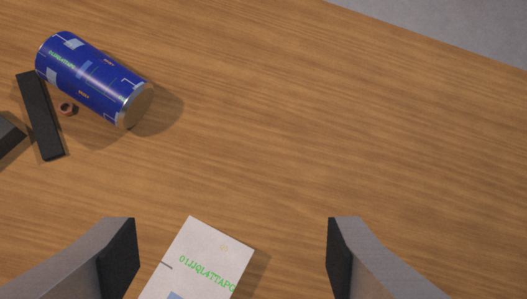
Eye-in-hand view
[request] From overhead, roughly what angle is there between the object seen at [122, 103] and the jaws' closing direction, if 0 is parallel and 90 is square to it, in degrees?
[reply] 31
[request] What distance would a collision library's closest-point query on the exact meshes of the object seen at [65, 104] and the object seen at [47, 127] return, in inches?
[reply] 0.3
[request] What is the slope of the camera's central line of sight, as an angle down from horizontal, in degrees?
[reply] 69
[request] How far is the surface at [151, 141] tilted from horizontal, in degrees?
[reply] 0
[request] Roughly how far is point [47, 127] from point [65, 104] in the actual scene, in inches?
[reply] 1.4
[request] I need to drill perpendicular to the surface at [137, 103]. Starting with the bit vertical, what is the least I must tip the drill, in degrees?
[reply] 90
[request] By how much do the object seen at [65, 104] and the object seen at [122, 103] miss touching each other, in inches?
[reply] 0.4
